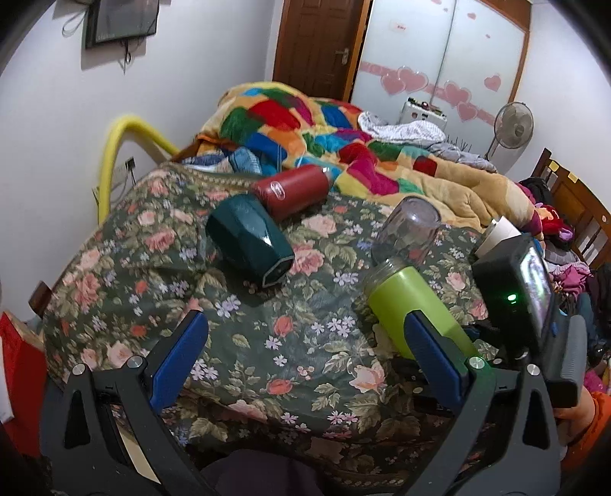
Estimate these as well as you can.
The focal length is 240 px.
**depth from camera for the patchwork quilt at pixel (x=325, y=130)
Use mm. Roughly is fine.**
Roughly 832 millimetres from the viewpoint.

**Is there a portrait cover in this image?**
no

**Is there a dark teal cup in this image?**
yes

**If I'm looking through this camera, how far away is the yellow rail? Use mm. Roughly is fine.**
It's 785 millimetres away.

**Of the surface at (x=165, y=107) and the surface at (x=342, y=210), which one is farther from the camera?**
I think the surface at (x=165, y=107).

**Say the depth of the surface at (x=395, y=424). Use mm. Roughly is fine.**
Estimated at 162 millimetres.

**For the log: distance between the red flask at pixel (x=294, y=191) and the surface at (x=291, y=61)? Use mm. Roughly is fine.**
I get 2716 millimetres.

